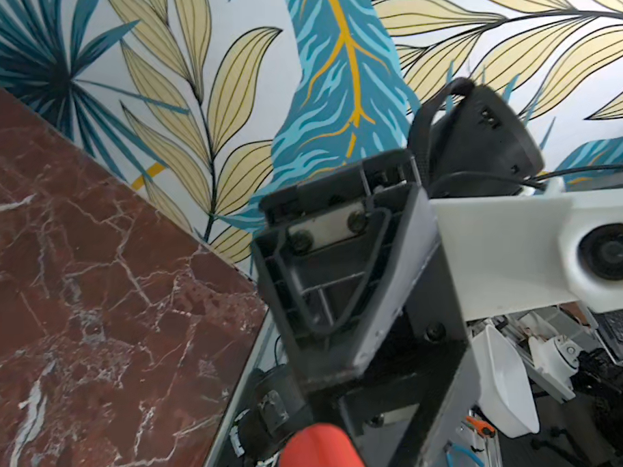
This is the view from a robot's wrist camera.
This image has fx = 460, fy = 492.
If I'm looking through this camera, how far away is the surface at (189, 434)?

It's roughly 22.9 inches from the lens.

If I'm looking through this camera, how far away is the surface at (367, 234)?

It's roughly 6.0 inches from the lens.

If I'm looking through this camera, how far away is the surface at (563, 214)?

It's roughly 6.0 inches from the lens.

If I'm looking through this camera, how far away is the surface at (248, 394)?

It's roughly 26.2 inches from the lens.

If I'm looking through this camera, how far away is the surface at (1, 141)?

It's roughly 26.9 inches from the lens.

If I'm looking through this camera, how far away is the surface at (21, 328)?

It's roughly 21.4 inches from the lens.

